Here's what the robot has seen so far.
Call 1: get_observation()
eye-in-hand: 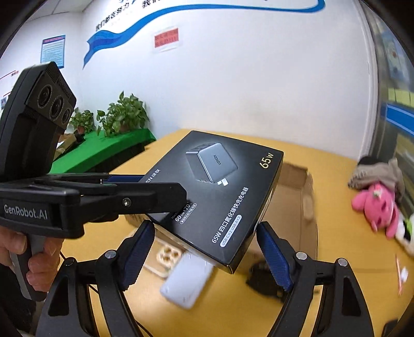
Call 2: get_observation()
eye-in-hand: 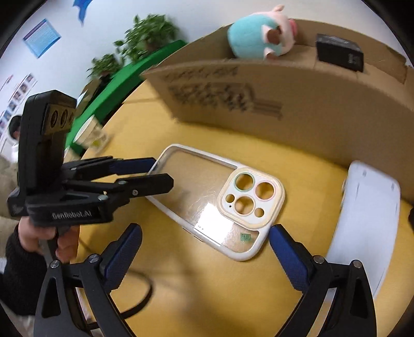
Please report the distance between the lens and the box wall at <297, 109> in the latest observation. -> 9.9 centimeters.
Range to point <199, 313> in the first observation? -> 20.4 centimeters.
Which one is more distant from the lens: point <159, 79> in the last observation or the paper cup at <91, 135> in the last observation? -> The paper cup at <91, 135> in the last observation.
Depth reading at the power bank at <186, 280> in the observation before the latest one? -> 24.2 centimeters.
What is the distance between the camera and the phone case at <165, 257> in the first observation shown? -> 30.2 centimeters.
